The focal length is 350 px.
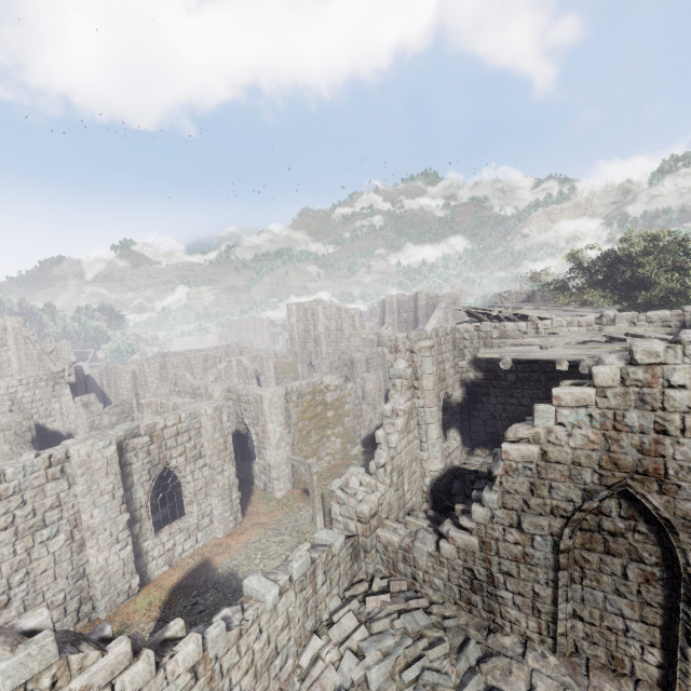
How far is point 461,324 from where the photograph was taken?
1853 cm

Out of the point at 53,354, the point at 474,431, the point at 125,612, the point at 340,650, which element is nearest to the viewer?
the point at 340,650

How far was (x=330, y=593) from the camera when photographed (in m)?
9.24

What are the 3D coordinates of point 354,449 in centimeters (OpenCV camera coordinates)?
(65, 736, 2439)

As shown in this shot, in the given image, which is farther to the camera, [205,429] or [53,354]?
[53,354]

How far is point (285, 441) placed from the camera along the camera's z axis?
19953mm

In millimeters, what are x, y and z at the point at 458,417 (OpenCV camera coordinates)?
(5802, 3692, 17766)

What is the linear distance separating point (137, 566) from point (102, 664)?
1109 cm

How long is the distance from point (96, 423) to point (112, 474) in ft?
50.7

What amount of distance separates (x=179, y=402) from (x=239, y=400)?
13.7ft

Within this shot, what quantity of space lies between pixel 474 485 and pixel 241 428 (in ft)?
47.3

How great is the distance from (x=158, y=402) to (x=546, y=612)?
18638 mm

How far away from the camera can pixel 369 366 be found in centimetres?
3550

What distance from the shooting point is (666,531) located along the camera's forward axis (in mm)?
6520

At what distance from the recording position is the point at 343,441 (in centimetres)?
2381

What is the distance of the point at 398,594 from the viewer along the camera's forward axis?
9305 mm

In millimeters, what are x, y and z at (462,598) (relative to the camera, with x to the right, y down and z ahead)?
(3062, 6618, 9031)

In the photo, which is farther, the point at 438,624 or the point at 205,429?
the point at 205,429

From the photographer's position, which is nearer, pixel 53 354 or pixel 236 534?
pixel 236 534

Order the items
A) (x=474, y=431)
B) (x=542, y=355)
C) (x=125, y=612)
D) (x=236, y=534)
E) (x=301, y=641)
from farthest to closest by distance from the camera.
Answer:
(x=474, y=431) → (x=236, y=534) → (x=125, y=612) → (x=542, y=355) → (x=301, y=641)

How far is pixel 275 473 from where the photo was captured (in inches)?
765

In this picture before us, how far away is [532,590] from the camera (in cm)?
794

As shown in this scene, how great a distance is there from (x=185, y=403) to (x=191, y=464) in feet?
10.5
